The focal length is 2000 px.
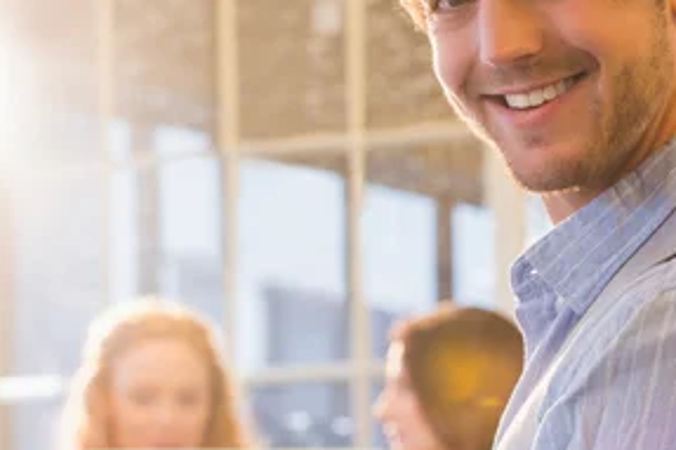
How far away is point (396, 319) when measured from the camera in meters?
4.69

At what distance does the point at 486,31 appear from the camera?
1275 millimetres

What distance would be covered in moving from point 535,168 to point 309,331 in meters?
3.53

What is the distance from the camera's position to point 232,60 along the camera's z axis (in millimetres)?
4961

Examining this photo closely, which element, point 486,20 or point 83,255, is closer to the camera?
point 486,20

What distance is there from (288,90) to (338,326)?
1.94 feet

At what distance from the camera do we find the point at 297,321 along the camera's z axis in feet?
15.8

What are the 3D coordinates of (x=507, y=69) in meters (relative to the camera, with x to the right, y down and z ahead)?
(0.11, -0.10, 1.28)

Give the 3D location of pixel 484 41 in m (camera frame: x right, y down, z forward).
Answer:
(0.09, -0.12, 1.28)

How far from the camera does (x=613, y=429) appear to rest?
1087 mm

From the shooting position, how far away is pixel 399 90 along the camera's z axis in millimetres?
4734

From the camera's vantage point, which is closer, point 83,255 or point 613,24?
point 613,24

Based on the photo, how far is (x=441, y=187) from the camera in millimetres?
4675

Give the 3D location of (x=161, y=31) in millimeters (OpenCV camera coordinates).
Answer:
(-446, -488, 5048)

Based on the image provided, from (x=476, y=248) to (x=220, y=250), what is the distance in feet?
2.30

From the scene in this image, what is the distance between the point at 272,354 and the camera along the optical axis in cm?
484

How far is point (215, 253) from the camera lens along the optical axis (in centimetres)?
494

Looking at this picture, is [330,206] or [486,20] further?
[330,206]

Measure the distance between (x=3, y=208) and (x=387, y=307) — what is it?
3.82 ft

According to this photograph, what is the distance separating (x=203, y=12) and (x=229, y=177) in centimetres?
43

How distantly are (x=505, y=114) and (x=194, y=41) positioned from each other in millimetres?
3763
